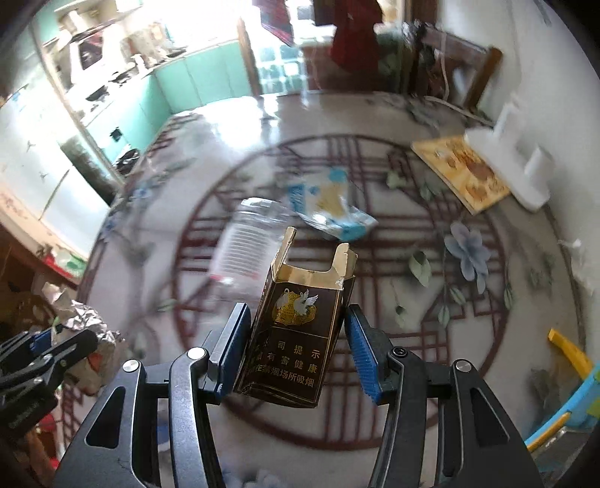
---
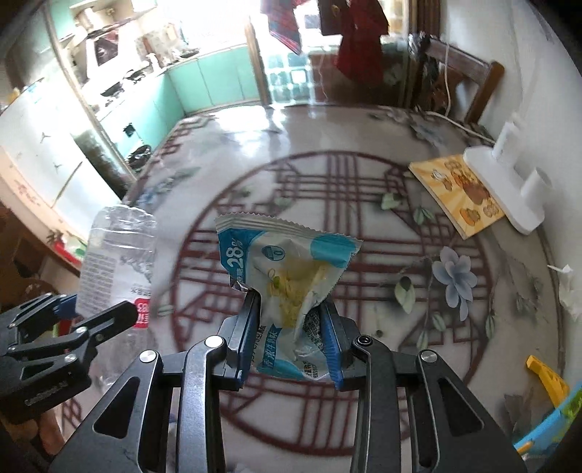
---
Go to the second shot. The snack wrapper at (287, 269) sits 118mm from the camera.
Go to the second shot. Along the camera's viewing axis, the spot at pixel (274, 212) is 308mm out.
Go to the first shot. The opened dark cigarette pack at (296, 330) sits 106mm from the camera.
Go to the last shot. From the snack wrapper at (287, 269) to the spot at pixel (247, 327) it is 40mm.
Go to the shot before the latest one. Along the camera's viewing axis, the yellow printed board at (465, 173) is 279mm out.
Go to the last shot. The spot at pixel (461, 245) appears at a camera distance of 236mm.
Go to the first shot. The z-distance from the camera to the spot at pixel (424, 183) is 285mm.
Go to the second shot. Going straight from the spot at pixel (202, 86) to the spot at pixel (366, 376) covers 2857mm.
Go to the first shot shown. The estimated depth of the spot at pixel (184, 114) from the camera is 505mm.
